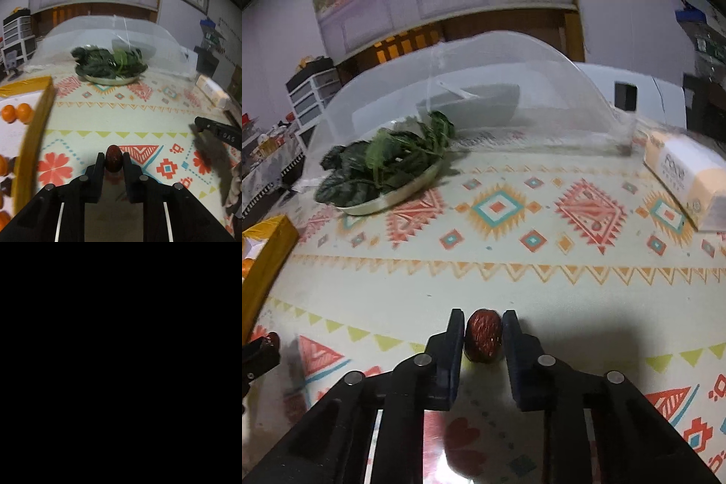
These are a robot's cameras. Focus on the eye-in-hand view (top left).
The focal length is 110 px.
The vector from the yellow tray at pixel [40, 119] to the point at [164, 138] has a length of 20.9 centimeters.
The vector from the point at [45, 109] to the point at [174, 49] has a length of 49.6 centimeters.
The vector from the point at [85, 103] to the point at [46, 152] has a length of 12.0 centimeters.
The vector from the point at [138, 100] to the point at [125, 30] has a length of 38.0 centimeters.
